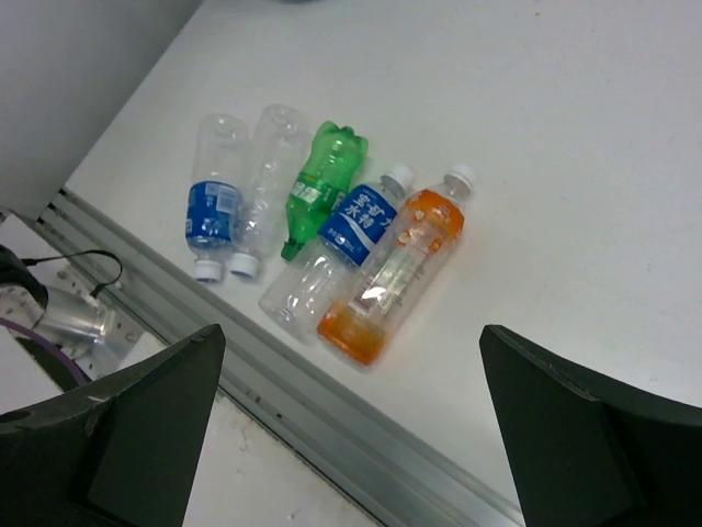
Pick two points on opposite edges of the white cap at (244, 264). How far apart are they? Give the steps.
Physical size ≈ 3.1 cm
Endpoints: (230, 261), (258, 268)
Apparent size = √((258 − 230)² + (268 − 261)²) = 29 px
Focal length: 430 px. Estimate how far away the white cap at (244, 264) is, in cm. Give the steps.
Distance from the camera = focal length × physical size ÷ apparent size = 430 × 3.1 ÷ 29 = 46.0 cm
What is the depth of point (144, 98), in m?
0.71
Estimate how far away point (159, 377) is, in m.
0.10
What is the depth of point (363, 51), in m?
0.59
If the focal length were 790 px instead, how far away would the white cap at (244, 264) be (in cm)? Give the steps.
Distance from the camera = focal length × physical size ÷ apparent size = 790 × 3.1 ÷ 29 = 84.4 cm
